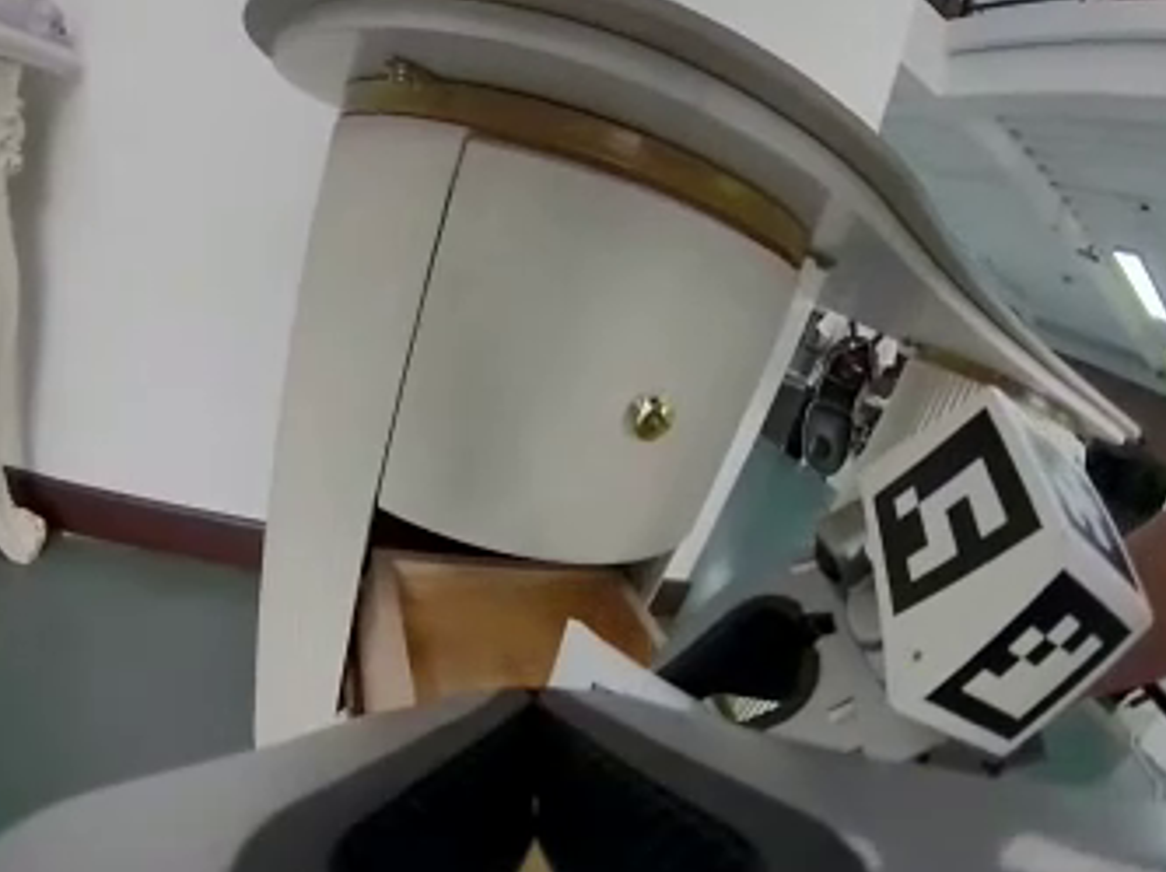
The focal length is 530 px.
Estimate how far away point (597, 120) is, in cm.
23.6
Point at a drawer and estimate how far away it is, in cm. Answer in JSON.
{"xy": [575, 299], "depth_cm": 26.5}
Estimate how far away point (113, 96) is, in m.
0.524
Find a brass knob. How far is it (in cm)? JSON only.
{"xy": [653, 411], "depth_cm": 28.7}
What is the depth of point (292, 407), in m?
0.356
